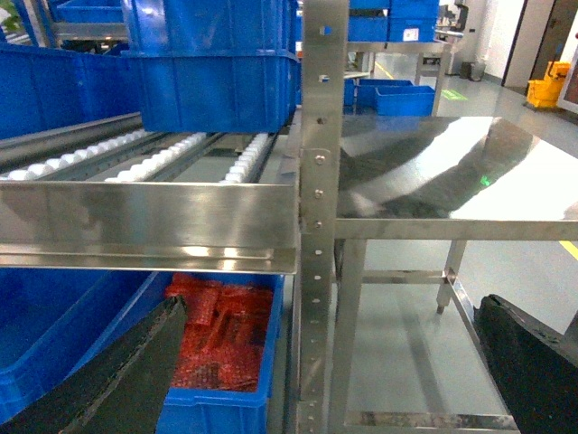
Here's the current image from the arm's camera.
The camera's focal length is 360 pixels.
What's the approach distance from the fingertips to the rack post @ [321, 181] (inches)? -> around 14.6in
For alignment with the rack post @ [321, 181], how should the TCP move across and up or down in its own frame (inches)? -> 0.8in right and 4.8in down
